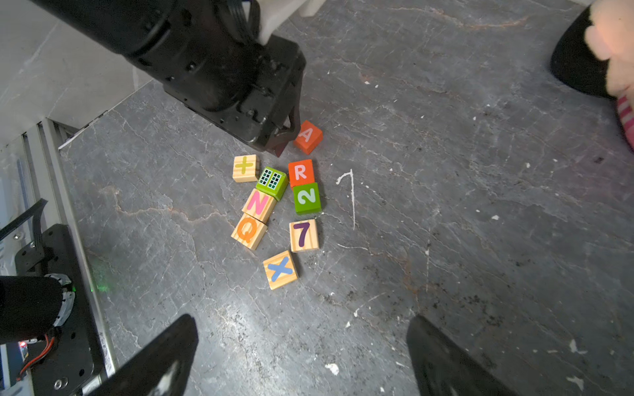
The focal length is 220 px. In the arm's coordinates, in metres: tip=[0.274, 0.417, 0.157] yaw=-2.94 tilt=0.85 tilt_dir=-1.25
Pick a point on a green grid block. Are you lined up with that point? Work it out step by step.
Green grid block: pixel (271, 180)
Going straight down, the gripper lands at: (324, 306)
Error right in the image ≈ -0.059 m
Error up in the image ≈ 0.126 m
Image right, in the arm's axes = (cos(yaw), sin(yaw)) = (cos(-2.94), sin(-2.94)) = (-0.980, -0.200)
Image up, in the arm's axes = (-sin(yaw), cos(yaw)) = (0.200, -0.980)
Move = error right × image right + error up × image up = -0.059 × (-0.980, -0.200) + 0.126 × (0.200, -0.980) = (0.083, -0.112) m
Target = tip + move = (0.274, 0.417) + (0.083, -0.112) = (0.357, 0.305) m
Distance to move = √(0.083² + (-0.112)²) = 0.139 m
Lined up (within 0.02 m)? 0.139 ≥ 0.02, so no
